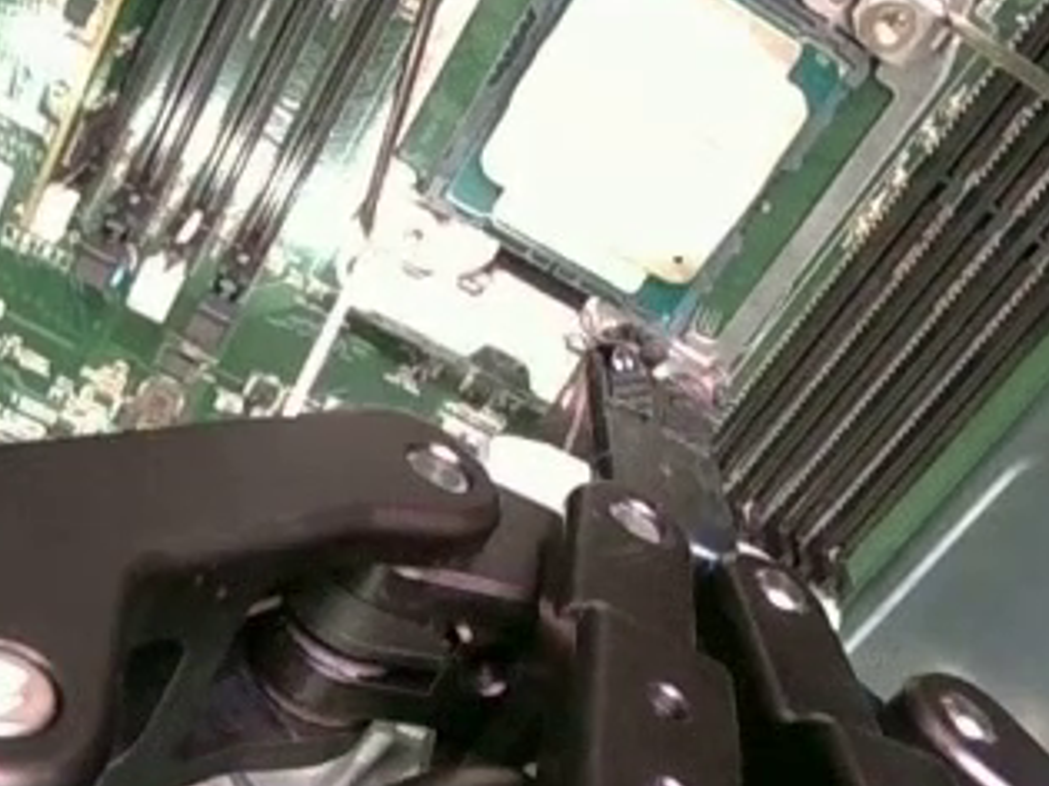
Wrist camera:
In reality, the chip is 42 mm wide.
The photo places the chip at a depth of 210 mm.
